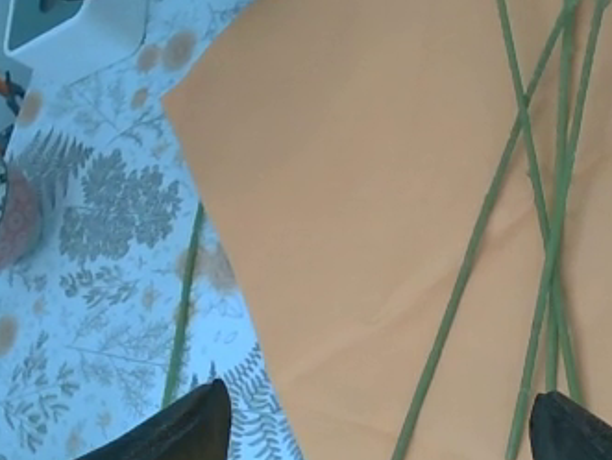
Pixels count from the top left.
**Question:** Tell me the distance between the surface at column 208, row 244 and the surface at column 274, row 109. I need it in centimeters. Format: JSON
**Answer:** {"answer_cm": 11.3}

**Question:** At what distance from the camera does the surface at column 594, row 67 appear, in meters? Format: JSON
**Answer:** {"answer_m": 0.409}

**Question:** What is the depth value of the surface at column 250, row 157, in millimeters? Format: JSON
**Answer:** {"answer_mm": 562}

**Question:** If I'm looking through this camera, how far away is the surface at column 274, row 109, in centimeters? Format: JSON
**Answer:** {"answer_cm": 56.2}

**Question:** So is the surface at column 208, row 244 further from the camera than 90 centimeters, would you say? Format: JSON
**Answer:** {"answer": false}

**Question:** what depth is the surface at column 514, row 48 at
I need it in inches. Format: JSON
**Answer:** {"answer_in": 17.5}

